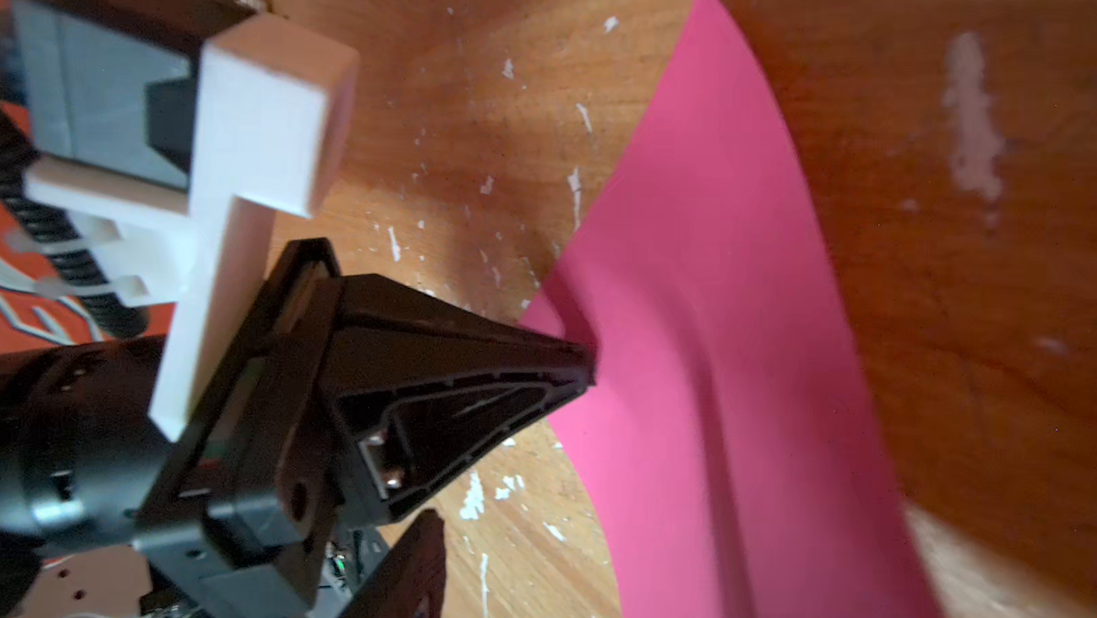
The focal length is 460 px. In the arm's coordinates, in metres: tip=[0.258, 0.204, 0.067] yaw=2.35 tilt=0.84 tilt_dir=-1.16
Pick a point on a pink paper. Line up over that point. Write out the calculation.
Pink paper: at (722, 440)
Where the gripper would land: (700, 443)
Error right in the image ≈ 0.006 m
Error up in the image ≈ 0.003 m
Image right, in the arm's axes = (cos(yaw), sin(yaw)) = (cos(2.35), sin(2.35)) = (-0.703, 0.711)
Image up, in the arm's axes = (-sin(yaw), cos(yaw)) = (-0.711, -0.703)
Move = error right * image right + error up * image up = 0.006 * (-0.703, 0.711) + 0.003 * (-0.711, -0.703) = (-0.006, 0.002) m
Goal = tip + move = (0.258, 0.204) + (-0.006, 0.002) = (0.252, 0.206) m
Distance to move = sqrt((-0.006)^2 + 0.002^2) = 0.006 m
Lined up before moving (within 0.02 m)? 0.006 < 0.02, so yes
